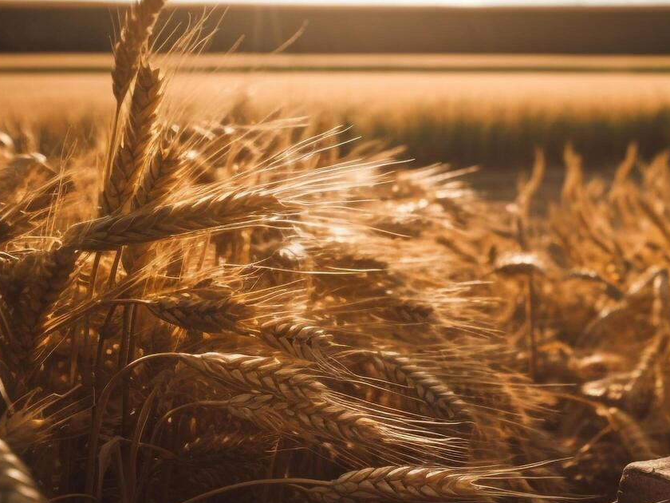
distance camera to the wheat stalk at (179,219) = 47.4 cm
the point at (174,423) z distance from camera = 60.4 cm
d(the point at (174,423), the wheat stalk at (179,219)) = 17.1 cm
